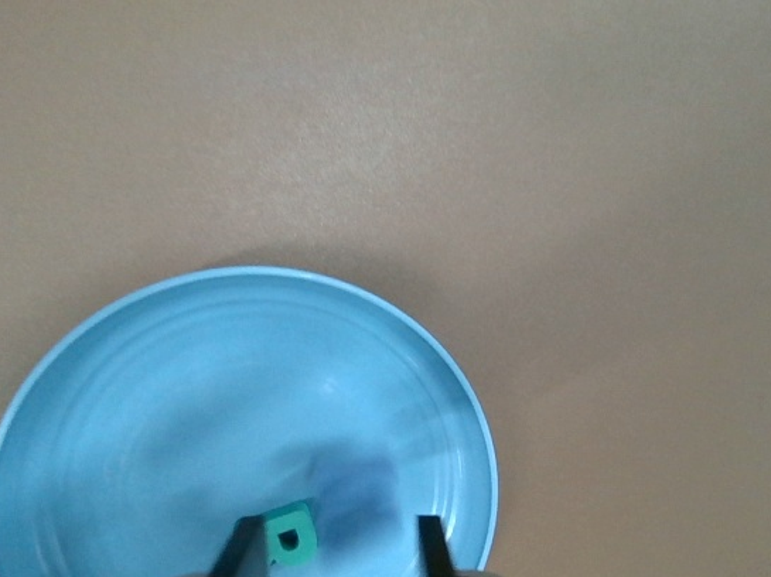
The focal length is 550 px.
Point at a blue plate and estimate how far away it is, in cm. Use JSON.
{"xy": [224, 395], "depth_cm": 22.6}
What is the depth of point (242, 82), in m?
0.212
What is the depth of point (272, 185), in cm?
22.0
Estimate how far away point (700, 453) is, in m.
0.277
